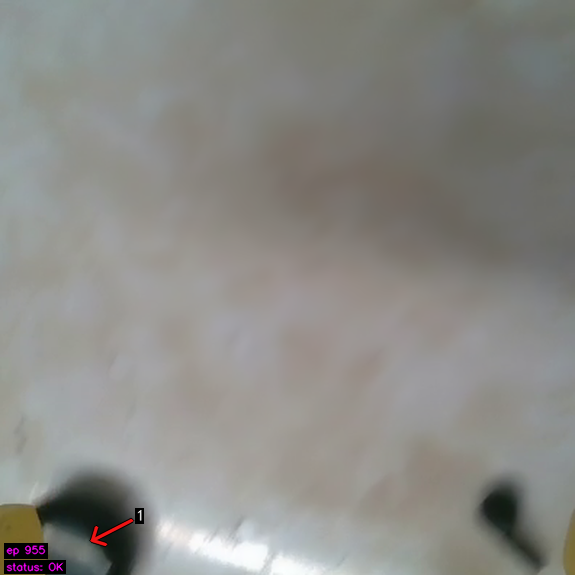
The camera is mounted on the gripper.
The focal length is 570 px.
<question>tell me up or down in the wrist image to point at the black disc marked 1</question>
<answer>down</answer>
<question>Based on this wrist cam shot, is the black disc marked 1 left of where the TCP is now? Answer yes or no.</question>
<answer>yes</answer>
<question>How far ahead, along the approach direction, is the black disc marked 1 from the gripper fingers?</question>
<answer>9.6 cm</answer>
